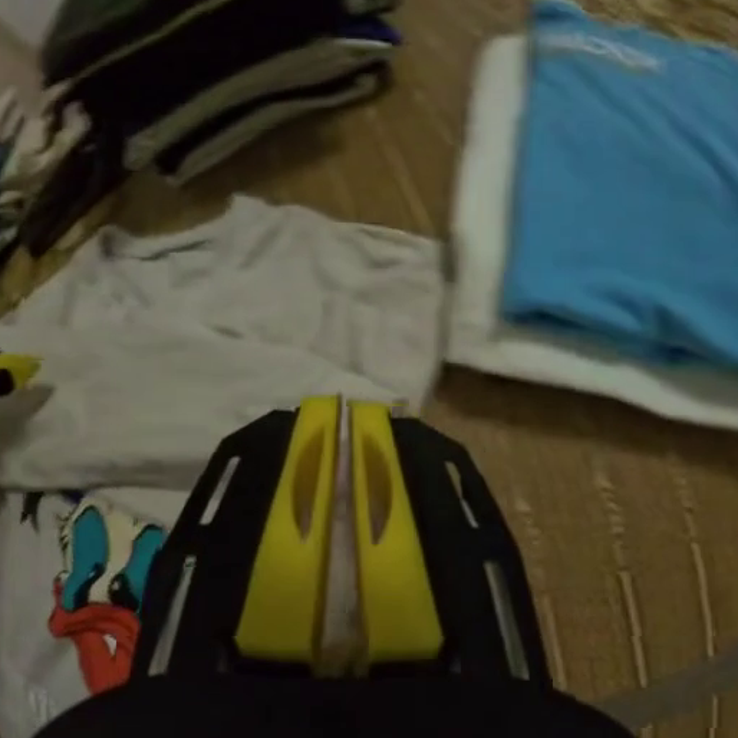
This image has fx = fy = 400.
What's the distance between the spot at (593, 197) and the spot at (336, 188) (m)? 0.240 metres.
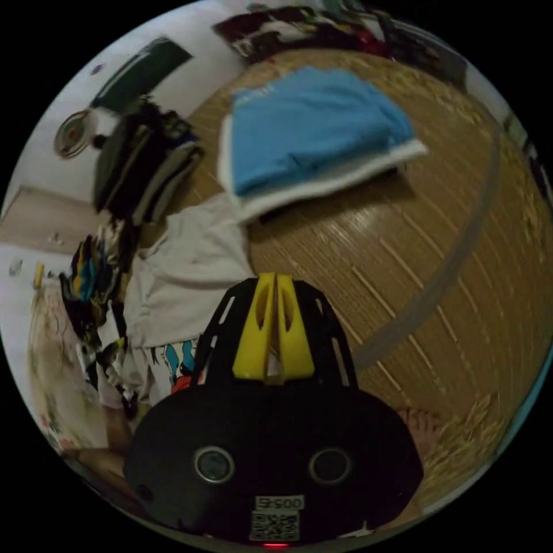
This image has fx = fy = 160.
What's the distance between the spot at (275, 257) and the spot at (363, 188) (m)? 0.184 metres.
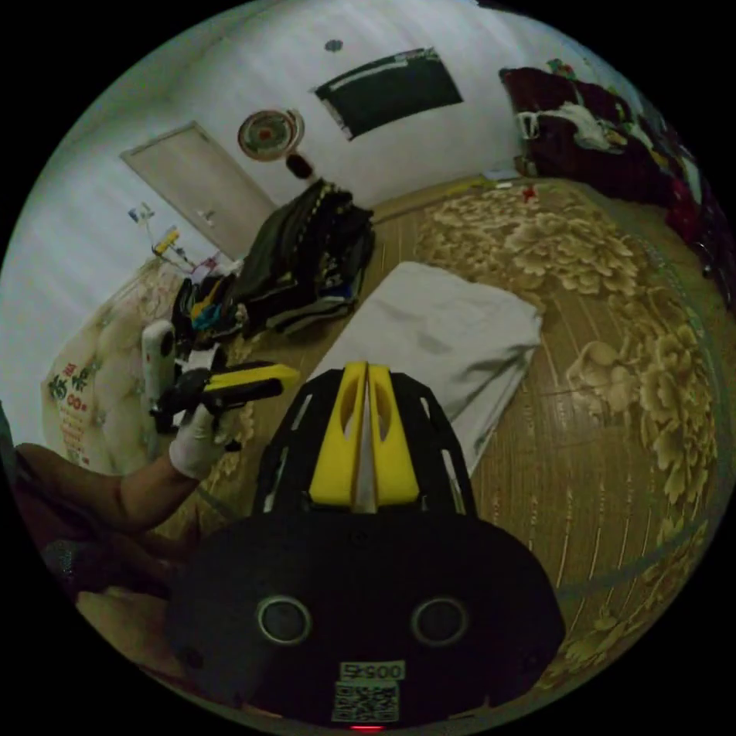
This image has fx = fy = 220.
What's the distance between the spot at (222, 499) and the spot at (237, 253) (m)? 2.098 metres.
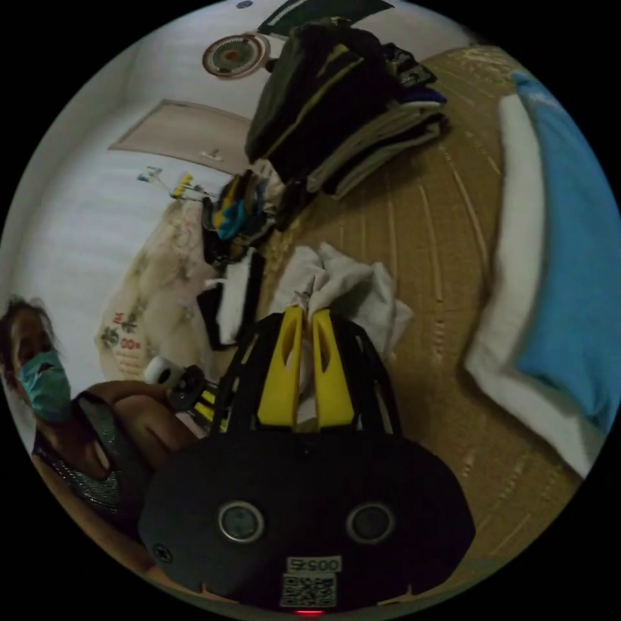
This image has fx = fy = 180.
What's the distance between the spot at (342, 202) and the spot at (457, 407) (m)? 0.423 metres.
